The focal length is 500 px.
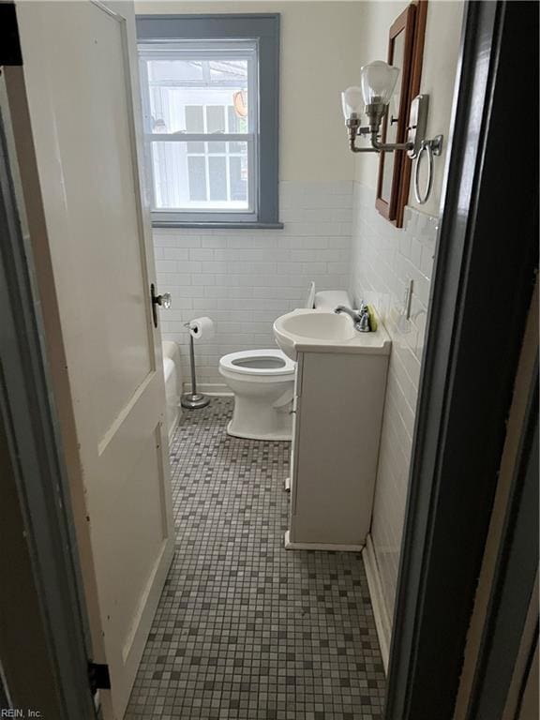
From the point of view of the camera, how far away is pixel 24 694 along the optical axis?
1.15m

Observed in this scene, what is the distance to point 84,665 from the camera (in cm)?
120

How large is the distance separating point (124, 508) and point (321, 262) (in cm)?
216

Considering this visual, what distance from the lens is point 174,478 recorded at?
257 centimetres

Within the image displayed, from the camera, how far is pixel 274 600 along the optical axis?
6.06 ft

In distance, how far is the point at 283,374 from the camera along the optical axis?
276 centimetres

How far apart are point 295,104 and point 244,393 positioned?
167 cm

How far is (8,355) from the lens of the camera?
34.7 inches

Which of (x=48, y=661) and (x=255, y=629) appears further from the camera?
(x=255, y=629)

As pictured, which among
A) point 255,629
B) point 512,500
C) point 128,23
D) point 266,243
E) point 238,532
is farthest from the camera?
point 266,243

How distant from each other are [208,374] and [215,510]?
51.0 inches

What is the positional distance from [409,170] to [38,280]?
1.15 m

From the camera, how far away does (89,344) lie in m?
1.12

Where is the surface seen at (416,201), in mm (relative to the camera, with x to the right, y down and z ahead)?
(419, -454, 1441)

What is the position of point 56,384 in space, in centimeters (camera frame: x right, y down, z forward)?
(-41, 5, 98)

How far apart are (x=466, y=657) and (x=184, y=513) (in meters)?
1.47

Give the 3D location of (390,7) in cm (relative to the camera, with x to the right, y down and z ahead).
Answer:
(46, -135, 194)

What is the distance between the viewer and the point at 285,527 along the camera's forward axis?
2.23m

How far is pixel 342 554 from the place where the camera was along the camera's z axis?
6.86ft

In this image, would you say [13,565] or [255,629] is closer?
[13,565]

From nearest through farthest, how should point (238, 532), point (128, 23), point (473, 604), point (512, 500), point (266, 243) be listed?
point (512, 500)
point (473, 604)
point (128, 23)
point (238, 532)
point (266, 243)

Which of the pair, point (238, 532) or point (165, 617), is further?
point (238, 532)

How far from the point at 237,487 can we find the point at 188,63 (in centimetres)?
242
